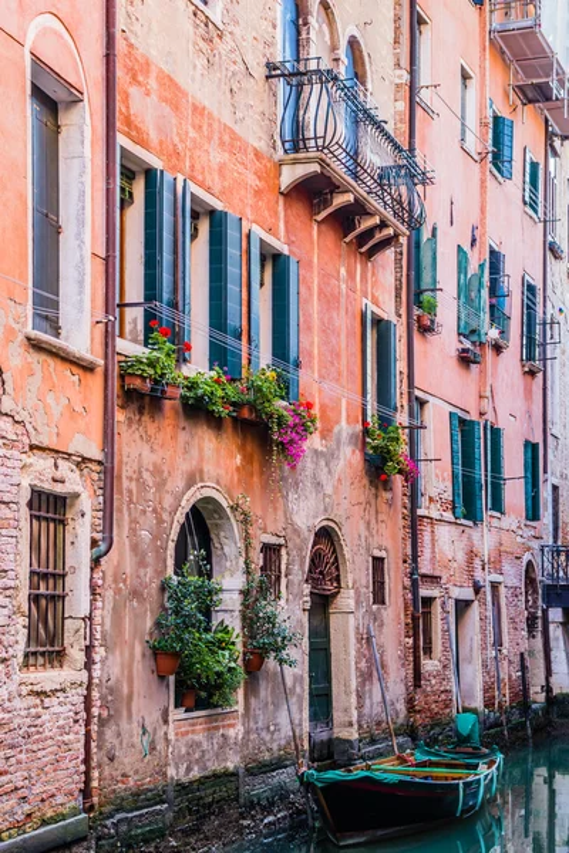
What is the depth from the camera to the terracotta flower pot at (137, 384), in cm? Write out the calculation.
Edge pixels: (123, 381), (151, 386)
Actual span across the view ≈ 21.2 cm
Span in the image = √((151 − 123)² + (386 − 381)²) = 28 px
Focal length ≈ 1580 px
Distance = focal length × actual span / span in the image = 1580 × 21.2 / 28 = 1196.3 cm
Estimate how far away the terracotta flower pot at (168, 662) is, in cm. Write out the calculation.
Edge pixels: (166, 651), (166, 677)
Actual span across the view ≈ 20.0 cm
Span in the image = 677 − 651 = 26 px
Distance = focal length × actual span / span in the image = 1580 × 20.0 / 26 = 1215.4 cm
